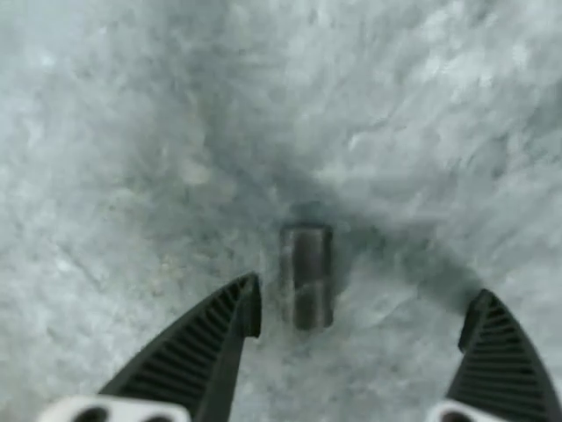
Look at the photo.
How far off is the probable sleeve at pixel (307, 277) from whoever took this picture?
13.1 cm from the camera.
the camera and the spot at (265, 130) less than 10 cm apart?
No.
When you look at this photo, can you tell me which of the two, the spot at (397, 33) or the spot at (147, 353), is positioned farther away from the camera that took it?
The spot at (397, 33) is the more distant one.
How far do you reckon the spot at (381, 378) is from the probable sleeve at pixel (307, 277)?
About 4.8 cm.
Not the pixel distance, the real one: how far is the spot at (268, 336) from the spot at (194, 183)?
~6.6 cm
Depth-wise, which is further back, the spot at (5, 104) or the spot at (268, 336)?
The spot at (5, 104), it's more distant.
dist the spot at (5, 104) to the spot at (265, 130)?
Looks like 13.5 cm.
